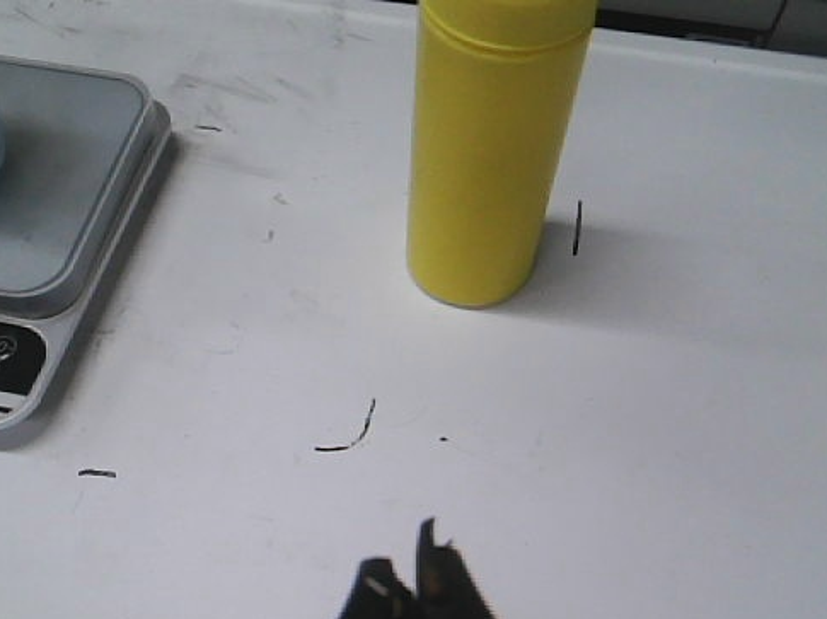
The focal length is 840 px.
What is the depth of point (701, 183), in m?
0.464
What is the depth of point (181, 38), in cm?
51.1
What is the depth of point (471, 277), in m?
0.391
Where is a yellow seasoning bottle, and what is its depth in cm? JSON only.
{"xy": [498, 60], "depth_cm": 28.9}
